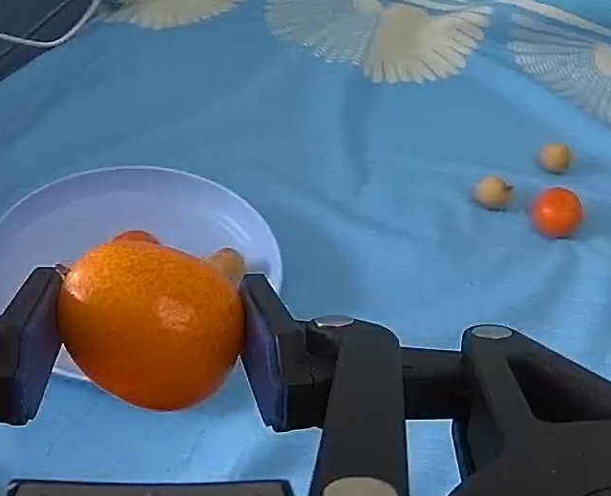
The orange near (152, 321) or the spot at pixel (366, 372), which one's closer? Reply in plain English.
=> Out of the spot at pixel (366, 372) and the orange near (152, 321), closest to the camera is the spot at pixel (366, 372).
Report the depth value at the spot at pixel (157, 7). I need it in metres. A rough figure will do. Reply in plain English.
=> The spot at pixel (157, 7) sits 0.75 m from the camera.
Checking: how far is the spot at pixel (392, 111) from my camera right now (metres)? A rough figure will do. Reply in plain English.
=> The distance between the lens and the spot at pixel (392, 111) is 0.64 m.
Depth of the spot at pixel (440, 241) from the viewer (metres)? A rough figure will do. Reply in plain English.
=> The z-distance from the camera to the spot at pixel (440, 241) is 0.52 m.
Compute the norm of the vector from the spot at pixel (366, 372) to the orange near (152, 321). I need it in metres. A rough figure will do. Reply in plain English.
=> The Euclidean distance from the spot at pixel (366, 372) to the orange near (152, 321) measures 0.04 m.
